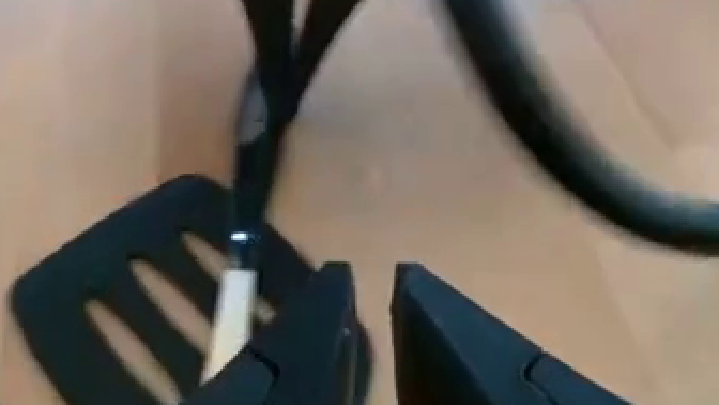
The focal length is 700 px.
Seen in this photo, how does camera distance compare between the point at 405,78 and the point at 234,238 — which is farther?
the point at 405,78

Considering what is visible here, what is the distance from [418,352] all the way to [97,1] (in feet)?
0.920

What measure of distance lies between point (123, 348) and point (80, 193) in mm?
67

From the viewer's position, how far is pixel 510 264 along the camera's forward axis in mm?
231

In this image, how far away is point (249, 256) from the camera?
0.222 metres

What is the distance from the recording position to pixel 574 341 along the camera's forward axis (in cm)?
21.5

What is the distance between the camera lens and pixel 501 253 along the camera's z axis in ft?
0.768

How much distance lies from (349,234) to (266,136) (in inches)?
2.12

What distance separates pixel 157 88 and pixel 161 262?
87 mm

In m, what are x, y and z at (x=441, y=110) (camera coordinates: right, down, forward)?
(0.032, -0.036, 0.274)

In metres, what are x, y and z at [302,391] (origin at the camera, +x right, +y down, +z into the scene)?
(-0.005, 0.018, 0.066)

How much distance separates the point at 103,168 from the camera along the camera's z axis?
248 mm

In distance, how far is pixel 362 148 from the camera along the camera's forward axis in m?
0.260

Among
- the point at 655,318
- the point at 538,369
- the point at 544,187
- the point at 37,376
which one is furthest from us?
the point at 544,187

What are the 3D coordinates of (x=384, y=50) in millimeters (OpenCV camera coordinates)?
(10, -65, 295)

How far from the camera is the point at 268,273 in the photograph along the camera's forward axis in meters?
0.220

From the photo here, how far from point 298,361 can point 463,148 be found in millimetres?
199

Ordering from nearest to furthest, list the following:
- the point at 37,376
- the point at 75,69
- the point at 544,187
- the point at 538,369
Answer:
1. the point at 538,369
2. the point at 37,376
3. the point at 544,187
4. the point at 75,69

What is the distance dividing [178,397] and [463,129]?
144 millimetres

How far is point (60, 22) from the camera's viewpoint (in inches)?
11.80

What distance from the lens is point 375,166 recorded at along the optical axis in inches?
10.04

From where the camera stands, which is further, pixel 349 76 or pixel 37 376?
pixel 349 76

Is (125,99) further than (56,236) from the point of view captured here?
Yes
